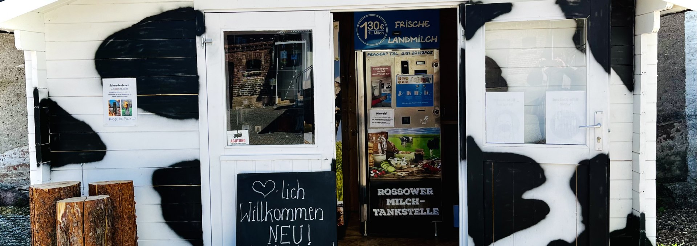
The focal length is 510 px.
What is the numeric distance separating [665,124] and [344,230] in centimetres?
355

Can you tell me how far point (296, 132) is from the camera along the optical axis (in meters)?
3.76

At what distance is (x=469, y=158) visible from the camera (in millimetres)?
3555

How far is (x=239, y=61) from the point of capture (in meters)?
3.73

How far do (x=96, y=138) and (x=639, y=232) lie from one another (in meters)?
4.07

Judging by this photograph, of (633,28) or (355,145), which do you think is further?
(355,145)

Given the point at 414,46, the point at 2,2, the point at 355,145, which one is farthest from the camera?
the point at 355,145

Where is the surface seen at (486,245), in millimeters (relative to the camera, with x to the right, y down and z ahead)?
(979, 872, 3600)

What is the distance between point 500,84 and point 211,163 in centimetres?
217

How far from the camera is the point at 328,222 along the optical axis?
3.73 m

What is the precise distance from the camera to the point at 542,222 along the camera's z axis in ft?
11.5

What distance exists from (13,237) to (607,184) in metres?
5.23

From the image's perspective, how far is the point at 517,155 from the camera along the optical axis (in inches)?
138

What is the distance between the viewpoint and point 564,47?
136 inches

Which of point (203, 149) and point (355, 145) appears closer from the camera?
point (203, 149)

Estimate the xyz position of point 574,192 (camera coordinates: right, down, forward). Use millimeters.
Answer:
(1542, 472, 3461)

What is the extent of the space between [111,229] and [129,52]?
4.31 feet

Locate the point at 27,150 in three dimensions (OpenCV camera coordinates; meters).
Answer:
(-3.71, 0.32, 5.88)

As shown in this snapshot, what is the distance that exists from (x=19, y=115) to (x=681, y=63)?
7262 mm

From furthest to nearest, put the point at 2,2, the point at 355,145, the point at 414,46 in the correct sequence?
the point at 355,145
the point at 414,46
the point at 2,2

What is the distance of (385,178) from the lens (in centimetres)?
488

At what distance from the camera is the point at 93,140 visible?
385 cm

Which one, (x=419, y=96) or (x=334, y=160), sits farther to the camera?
(x=419, y=96)
